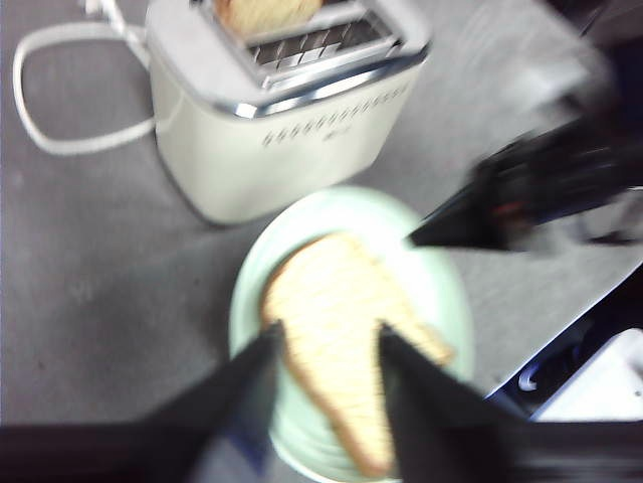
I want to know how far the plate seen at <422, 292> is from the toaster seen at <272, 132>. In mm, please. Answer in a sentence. It comes to 225 millimeters.
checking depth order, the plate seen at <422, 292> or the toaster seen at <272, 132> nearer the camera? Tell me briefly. The toaster, I think.
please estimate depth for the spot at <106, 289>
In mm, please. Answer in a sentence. The camera is 433 millimeters from the spot at <106, 289>.
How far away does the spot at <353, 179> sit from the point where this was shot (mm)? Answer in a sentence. Its depth is about 567 millimeters.
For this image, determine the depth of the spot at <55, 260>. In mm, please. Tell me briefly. Approximately 435 millimeters.
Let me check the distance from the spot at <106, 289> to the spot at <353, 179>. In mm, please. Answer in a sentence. I'd say 301 millimeters.
